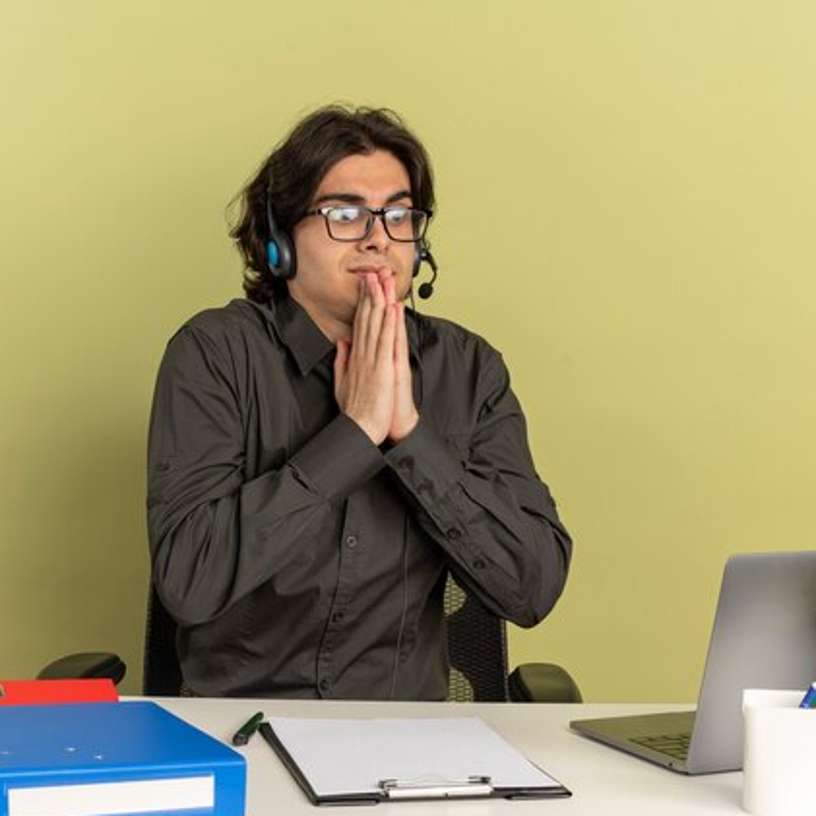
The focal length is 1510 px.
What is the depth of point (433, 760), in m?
1.551
